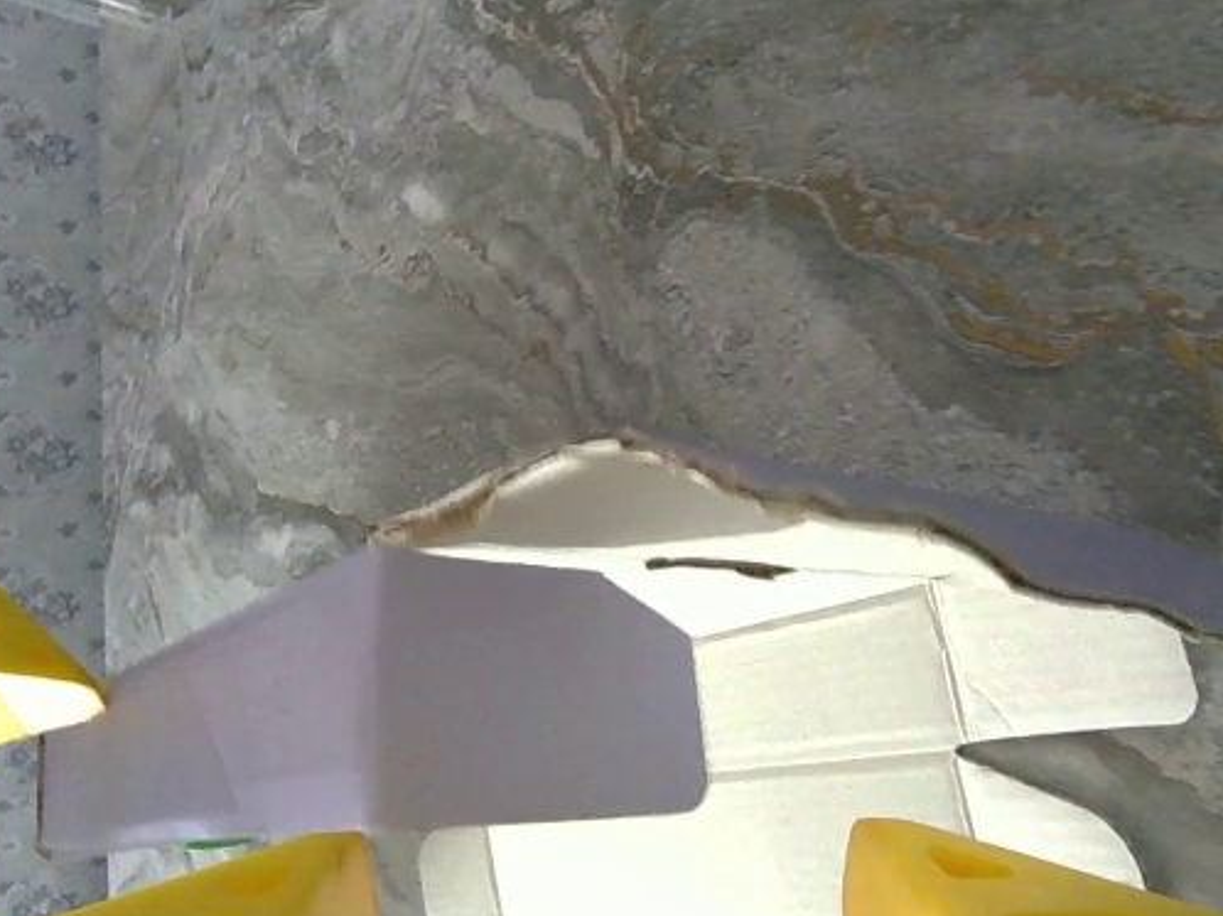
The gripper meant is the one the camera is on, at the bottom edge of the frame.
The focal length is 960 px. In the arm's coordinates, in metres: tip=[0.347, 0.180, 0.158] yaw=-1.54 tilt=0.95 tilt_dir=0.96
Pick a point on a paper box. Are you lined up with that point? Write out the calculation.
Paper box: pixel (516, 666)
Spot straight below the gripper: (1140, 714)
Gap right in the picture ≈ -0.051 m
Gap up in the picture ≈ 0.016 m
Picture right, in the arm's axes = (cos(yaw), sin(yaw)) = (cos(-1.54), sin(-1.54)) = (0.031, -1.000)
Picture up, in the arm's axes = (-sin(yaw), cos(yaw)) = (1.000, 0.031)
Move = gap right · picture right + gap up · picture up = -0.051 · (0.031, -1.000) + 0.016 · (1.000, 0.031) = (0.014, 0.051) m
Goal = tip + move = (0.347, 0.180) + (0.014, 0.051) = (0.361, 0.231) m
Length of the move = √(0.014² + 0.051²) = 0.053 m
Lined up (within 0.02 m)? 0.053 ≥ 0.02, so no
